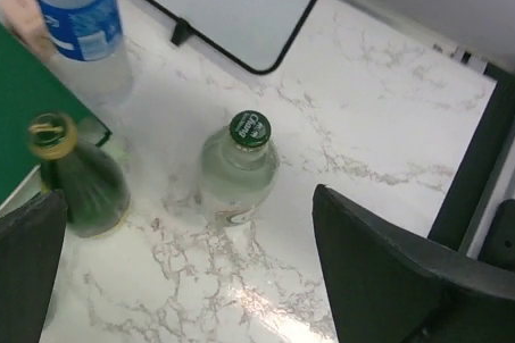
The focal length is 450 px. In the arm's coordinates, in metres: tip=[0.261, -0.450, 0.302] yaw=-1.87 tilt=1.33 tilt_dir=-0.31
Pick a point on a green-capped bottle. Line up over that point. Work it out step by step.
Green-capped bottle: pixel (238, 160)
Going straight down, the gripper lands at: (183, 303)
Gap right in the image ≈ 0.036 m
Gap up in the image ≈ 0.075 m
Image right, in the arm's axes = (cos(yaw), sin(yaw)) = (cos(-1.87), sin(-1.87)) = (-0.295, -0.956)
Image up, in the arm's axes = (-sin(yaw), cos(yaw)) = (0.956, -0.295)
Move = gap right × image right + gap up × image up = 0.036 × (-0.295, -0.956) + 0.075 × (0.956, -0.295) = (0.061, -0.057) m
New position = tip + move = (0.261, -0.450) + (0.061, -0.057) = (0.322, -0.507) m
Length of the move = √(0.061² + (-0.057)²) = 0.083 m
Already lined up (within 0.02 m)? 0.083 ≥ 0.02, so no
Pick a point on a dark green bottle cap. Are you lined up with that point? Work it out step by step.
Dark green bottle cap: pixel (250, 130)
Going straight down, the gripper lands at: (183, 303)
Gap right in the image ≈ 0.042 m
Gap up in the image ≈ 0.086 m
Image right, in the arm's axes = (cos(yaw), sin(yaw)) = (cos(-1.87), sin(-1.87)) = (-0.295, -0.956)
Image up, in the arm's axes = (-sin(yaw), cos(yaw)) = (0.956, -0.295)
Move = gap right × image right + gap up × image up = 0.042 × (-0.295, -0.956) + 0.086 × (0.956, -0.295) = (0.070, -0.066) m
New position = tip + move = (0.261, -0.450) + (0.070, -0.066) = (0.331, -0.516) m
Length of the move = √(0.070² + (-0.066)²) = 0.096 m
Lined up (within 0.02 m)? 0.096 ≥ 0.02, so no
